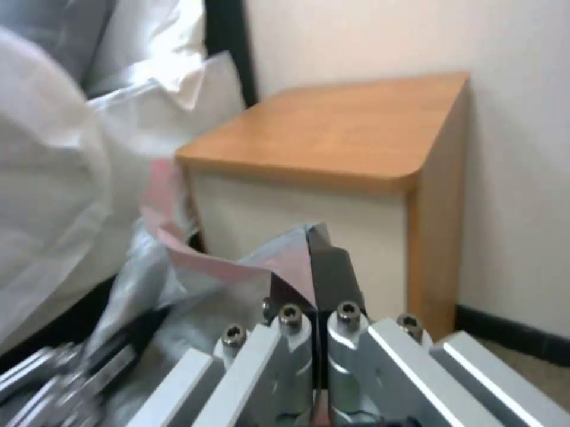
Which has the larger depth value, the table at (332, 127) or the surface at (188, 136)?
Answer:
Looks like the surface at (188, 136).
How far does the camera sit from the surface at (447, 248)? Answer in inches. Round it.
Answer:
Approximately 18in.
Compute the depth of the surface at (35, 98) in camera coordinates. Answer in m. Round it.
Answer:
Around 0.31m.
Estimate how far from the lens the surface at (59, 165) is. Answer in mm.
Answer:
The depth is 345mm.
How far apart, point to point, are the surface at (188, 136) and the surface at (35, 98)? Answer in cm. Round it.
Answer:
It comes to 28cm.
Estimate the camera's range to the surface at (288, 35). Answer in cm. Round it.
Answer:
66cm from the camera.
